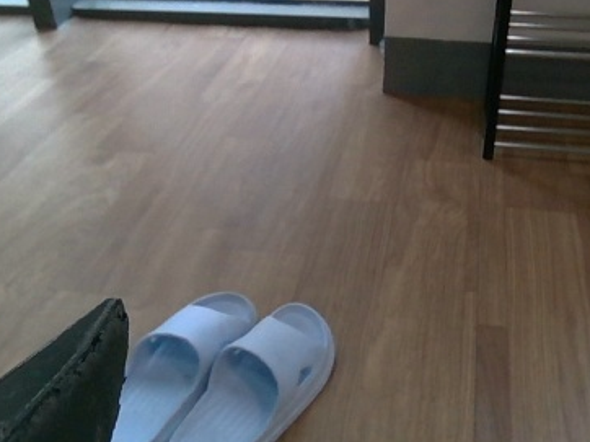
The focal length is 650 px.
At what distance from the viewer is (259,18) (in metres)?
1.590

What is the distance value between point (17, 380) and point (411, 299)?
2.530 feet

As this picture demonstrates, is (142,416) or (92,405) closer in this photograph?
(92,405)

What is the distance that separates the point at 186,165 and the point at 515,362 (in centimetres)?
63.0

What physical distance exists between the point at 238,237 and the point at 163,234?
4.38 inches

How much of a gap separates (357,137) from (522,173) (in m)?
0.298

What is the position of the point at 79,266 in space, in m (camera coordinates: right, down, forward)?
(-0.295, 0.061, 0.920)

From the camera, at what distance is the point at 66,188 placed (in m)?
1.076

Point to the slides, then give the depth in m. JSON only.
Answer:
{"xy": [224, 393], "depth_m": 0.704}

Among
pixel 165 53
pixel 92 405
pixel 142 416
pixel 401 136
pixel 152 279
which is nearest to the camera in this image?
pixel 92 405

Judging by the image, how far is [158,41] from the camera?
1.587 meters

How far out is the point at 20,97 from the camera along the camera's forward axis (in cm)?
136.4

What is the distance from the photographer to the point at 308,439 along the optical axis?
685 millimetres

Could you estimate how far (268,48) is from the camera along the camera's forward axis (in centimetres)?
152.6

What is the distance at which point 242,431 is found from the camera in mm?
667

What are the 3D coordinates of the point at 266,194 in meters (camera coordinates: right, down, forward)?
(-0.044, -0.042, 1.029)

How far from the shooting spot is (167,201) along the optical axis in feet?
3.378

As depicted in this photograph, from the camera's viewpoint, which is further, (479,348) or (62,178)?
(62,178)
